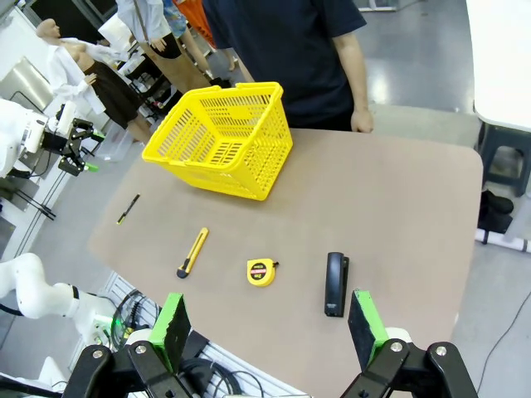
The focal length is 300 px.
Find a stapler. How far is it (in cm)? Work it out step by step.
Position in the image: (336, 284)
Opposite edges: (334, 317), (338, 252)
Size in pixels = √((338 - 334)² + (317 - 252)²) = 65 px
Actual size ≈ 11.8 cm
Distance = focal length · actual size / size in pixels = 300 · 11.8 / 65 = 54.5 cm
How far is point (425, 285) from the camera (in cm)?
48.2
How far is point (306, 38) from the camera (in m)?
0.72
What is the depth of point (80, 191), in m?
3.11
